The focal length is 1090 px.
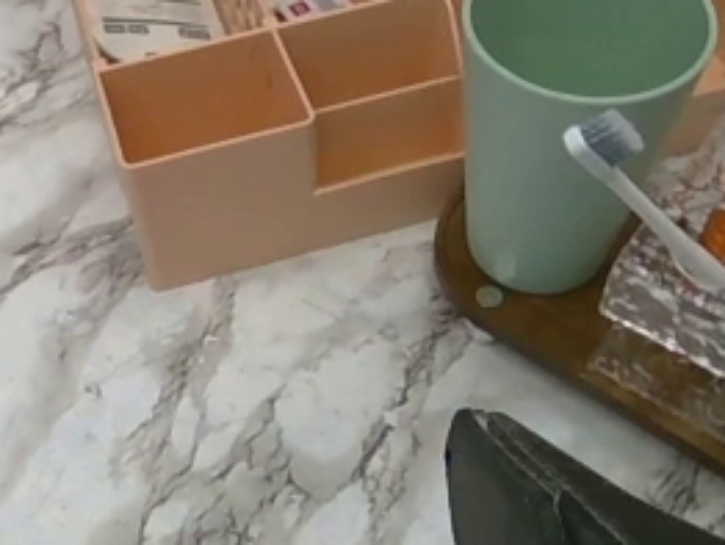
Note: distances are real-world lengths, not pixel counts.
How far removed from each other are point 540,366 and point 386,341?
70mm

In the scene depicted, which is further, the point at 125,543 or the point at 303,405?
the point at 303,405

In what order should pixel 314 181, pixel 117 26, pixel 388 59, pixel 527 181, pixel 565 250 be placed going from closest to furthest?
pixel 527 181 → pixel 565 250 → pixel 314 181 → pixel 388 59 → pixel 117 26

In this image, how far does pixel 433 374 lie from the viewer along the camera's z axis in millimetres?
485

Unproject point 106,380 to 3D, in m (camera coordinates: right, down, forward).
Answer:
(-0.115, 0.049, 0.479)

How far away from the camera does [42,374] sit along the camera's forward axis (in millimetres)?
480

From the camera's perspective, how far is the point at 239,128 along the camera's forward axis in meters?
0.526

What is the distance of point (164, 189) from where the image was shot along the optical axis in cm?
45.6

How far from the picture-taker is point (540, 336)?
0.467 metres

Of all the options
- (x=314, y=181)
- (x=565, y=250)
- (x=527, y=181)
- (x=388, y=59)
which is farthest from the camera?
(x=388, y=59)

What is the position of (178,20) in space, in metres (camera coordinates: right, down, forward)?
(-0.103, -0.140, 0.599)

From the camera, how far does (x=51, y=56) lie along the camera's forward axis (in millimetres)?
610

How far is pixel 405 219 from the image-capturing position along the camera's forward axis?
0.530 meters

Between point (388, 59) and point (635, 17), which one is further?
point (388, 59)

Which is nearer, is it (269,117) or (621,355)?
(621,355)

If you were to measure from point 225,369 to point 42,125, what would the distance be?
0.623 feet

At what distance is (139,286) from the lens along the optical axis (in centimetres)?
51.1

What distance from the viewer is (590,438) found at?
1.535 ft

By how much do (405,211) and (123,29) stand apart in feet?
0.621

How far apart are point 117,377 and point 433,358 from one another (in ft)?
0.464

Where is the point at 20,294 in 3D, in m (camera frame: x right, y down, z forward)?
(-0.165, 0.011, 0.507)

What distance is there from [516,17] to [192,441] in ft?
0.714

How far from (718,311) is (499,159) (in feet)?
0.305
